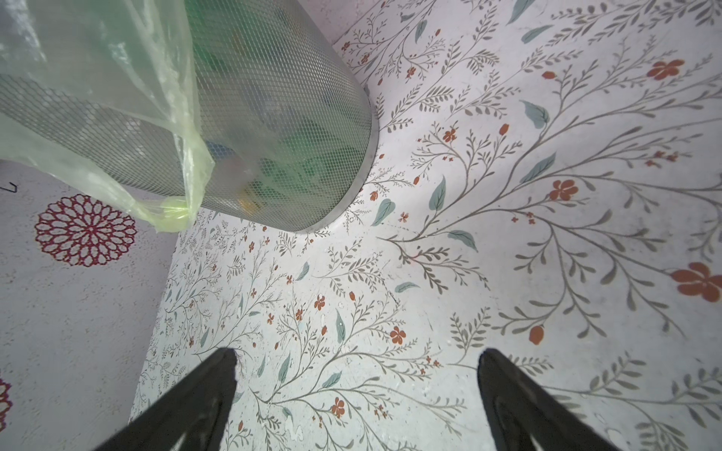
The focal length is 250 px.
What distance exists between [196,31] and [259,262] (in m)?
0.30

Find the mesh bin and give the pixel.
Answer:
(281, 117)

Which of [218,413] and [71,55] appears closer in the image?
[218,413]

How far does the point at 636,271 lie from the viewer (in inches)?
5.66

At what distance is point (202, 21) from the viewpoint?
160 millimetres

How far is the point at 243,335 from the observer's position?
0.36m

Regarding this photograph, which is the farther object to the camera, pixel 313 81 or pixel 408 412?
pixel 313 81

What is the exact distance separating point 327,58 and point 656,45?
248mm

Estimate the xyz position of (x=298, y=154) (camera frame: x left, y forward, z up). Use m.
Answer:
(0.058, 0.240, 0.058)

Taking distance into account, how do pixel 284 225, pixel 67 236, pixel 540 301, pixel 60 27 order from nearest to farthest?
pixel 60 27, pixel 540 301, pixel 284 225, pixel 67 236

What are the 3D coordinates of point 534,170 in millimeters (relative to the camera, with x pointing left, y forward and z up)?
(-134, 192, 35)

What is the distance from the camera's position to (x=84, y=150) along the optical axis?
0.562 feet

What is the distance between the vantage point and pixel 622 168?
0.16m

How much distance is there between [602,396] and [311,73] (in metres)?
0.29

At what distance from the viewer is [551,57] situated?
0.21 metres

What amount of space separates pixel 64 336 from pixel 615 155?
36.42 inches

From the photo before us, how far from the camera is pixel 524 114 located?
0.21m

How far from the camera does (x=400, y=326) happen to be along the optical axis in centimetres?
22.1
